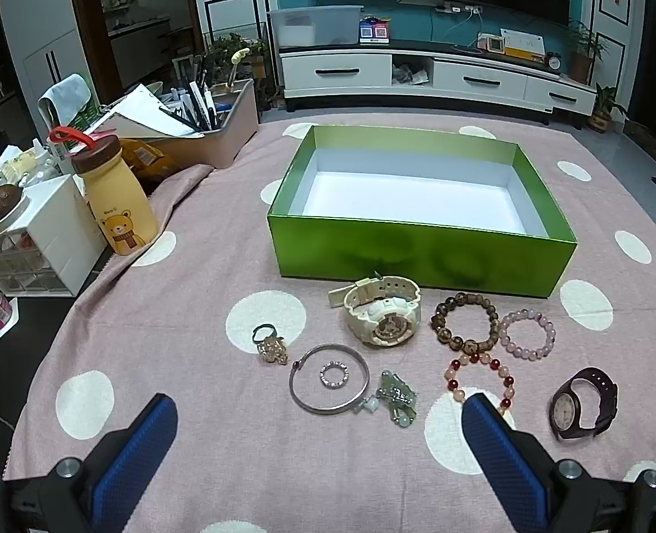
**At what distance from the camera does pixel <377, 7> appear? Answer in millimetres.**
1662 mm

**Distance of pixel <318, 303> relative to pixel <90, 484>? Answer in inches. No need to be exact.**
10 in

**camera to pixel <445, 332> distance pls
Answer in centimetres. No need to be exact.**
27 cm

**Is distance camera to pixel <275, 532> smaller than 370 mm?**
yep

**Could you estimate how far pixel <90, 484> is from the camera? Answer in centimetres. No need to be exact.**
5 cm

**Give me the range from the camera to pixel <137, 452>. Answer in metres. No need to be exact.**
0.07 m

